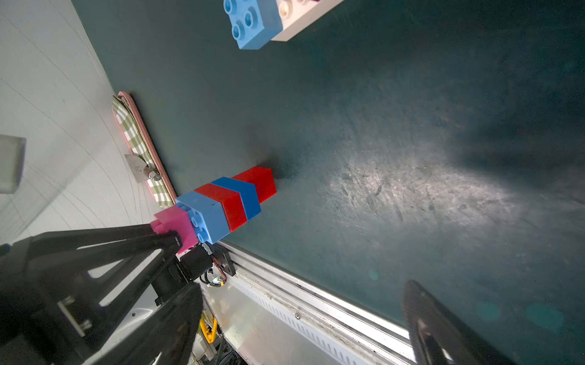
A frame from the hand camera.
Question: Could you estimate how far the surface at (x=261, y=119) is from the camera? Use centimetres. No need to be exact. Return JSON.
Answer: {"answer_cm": 23}

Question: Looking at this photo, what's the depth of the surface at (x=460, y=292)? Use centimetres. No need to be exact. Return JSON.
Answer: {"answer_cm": 16}

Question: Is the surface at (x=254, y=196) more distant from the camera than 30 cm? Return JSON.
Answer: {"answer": false}

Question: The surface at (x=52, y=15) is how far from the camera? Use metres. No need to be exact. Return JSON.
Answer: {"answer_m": 0.52}

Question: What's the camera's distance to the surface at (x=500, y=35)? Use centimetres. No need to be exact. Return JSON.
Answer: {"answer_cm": 10}

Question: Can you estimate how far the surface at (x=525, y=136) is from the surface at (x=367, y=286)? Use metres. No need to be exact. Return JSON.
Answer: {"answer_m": 0.17}

